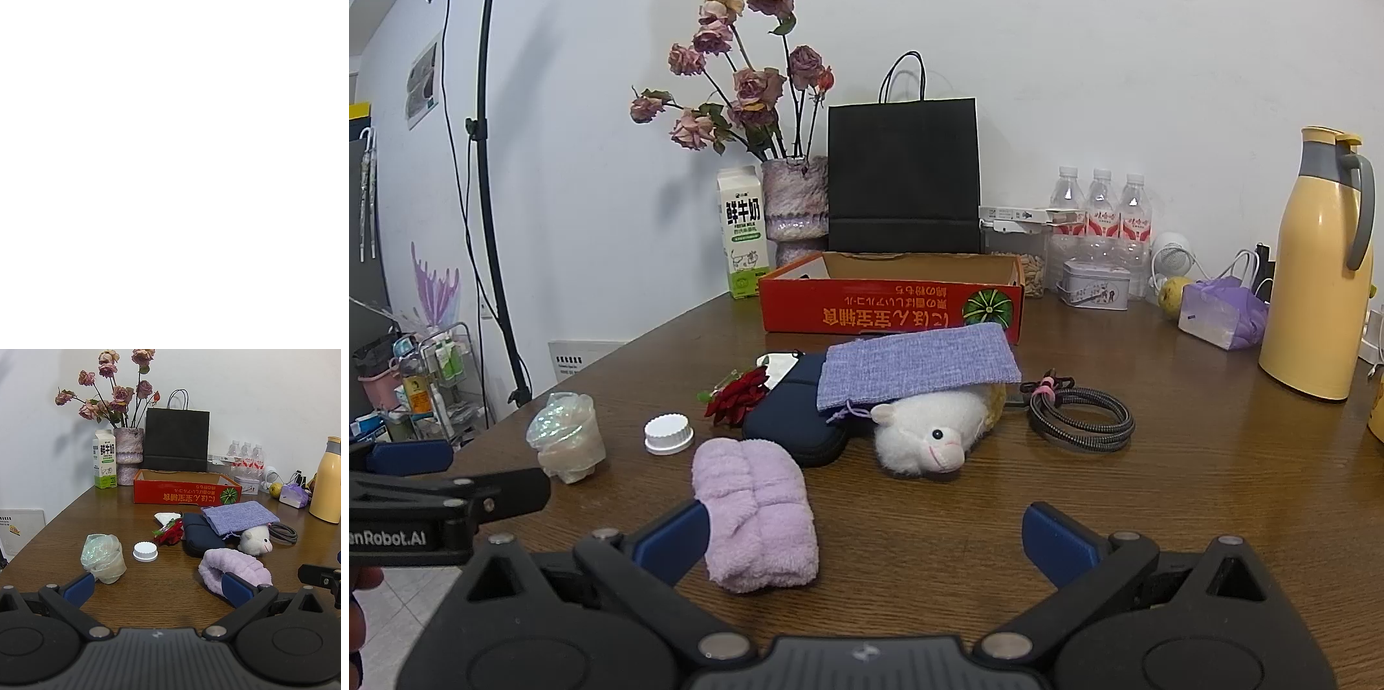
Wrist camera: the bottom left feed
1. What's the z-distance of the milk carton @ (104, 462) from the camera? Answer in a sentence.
The depth at the milk carton @ (104, 462) is 28.0 inches.
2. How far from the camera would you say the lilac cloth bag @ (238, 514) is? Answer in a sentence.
The lilac cloth bag @ (238, 514) appears at a camera distance of 15.1 inches.
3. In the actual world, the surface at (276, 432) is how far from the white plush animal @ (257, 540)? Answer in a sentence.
The straight-line distance between the surface at (276, 432) and the white plush animal @ (257, 540) is 31.5 inches.
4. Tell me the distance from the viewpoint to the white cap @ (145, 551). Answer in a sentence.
The white cap @ (145, 551) sits 12.3 inches from the camera.
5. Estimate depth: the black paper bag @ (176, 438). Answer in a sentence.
The depth at the black paper bag @ (176, 438) is 29.3 inches.
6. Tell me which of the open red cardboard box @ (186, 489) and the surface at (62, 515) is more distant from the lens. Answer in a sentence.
For the open red cardboard box @ (186, 489) versus the surface at (62, 515), the deeper object is the open red cardboard box @ (186, 489).
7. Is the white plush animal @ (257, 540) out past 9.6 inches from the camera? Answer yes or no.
Yes.
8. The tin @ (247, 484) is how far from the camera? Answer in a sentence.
The tin @ (247, 484) is at a depth of 31.3 inches.
